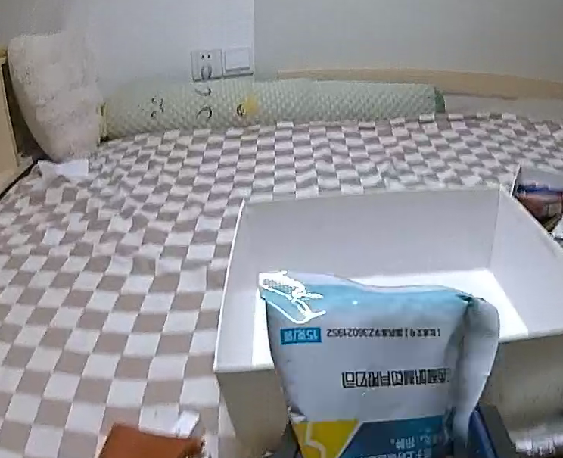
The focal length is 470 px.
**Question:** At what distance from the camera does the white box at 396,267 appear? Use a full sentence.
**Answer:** From where the picture was taken, the white box at 396,267 is about 0.556 m away.

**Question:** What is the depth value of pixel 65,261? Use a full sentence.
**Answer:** Pixel 65,261 appears at a camera distance of 0.650 m.

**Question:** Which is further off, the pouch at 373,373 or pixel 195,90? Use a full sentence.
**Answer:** Of the pouch at 373,373 and pixel 195,90, the more distant from the viewpoint is pixel 195,90.

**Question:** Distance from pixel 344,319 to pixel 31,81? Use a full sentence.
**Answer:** Between pixel 31,81 and pixel 344,319, the distance is 1.043 m.

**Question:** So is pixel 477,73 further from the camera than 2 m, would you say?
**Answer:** No.

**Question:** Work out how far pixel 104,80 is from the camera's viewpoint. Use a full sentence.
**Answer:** Along the camera's viewing axis, pixel 104,80 is 1.223 m out.

